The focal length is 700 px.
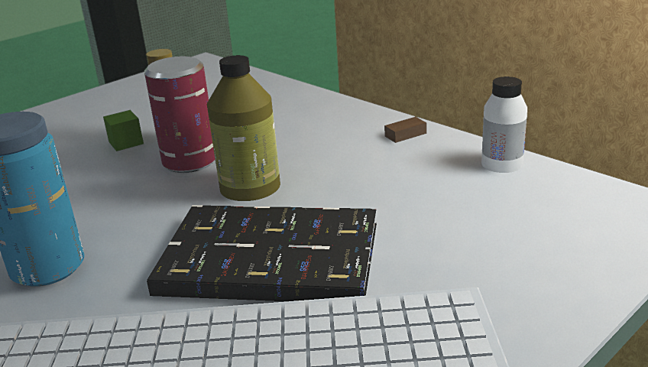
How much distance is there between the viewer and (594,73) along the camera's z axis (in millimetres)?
1077

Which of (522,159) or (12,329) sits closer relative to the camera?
(12,329)

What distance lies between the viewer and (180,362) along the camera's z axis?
51.2 centimetres

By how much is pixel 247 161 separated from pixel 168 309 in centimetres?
19.4

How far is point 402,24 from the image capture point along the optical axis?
4.328ft

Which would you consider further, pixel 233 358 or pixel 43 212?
pixel 43 212

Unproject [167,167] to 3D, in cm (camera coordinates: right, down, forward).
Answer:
(-18.3, -1.9, 82.1)

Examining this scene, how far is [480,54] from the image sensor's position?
1216 millimetres

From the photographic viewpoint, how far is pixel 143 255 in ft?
2.20

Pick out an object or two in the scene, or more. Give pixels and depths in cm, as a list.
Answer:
- book [267,254]: 63.0 cm
- bottle [243,134]: 71.5 cm

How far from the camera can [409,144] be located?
0.85 m

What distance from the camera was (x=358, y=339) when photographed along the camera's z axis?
0.53 meters

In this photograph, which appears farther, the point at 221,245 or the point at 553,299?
the point at 221,245

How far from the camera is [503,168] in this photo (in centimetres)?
76.9

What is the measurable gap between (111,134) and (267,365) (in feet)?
1.57

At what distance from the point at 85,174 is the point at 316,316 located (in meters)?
0.41

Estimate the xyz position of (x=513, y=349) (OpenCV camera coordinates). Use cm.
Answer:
(14.2, 12.4, 52.6)
